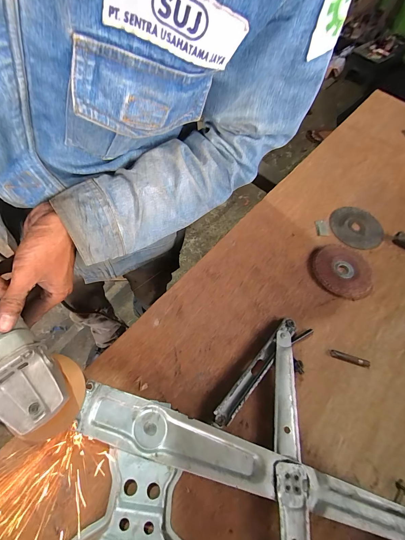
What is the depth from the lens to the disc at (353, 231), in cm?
43.0
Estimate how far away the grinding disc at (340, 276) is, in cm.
38.8
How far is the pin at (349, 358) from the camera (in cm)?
32.9
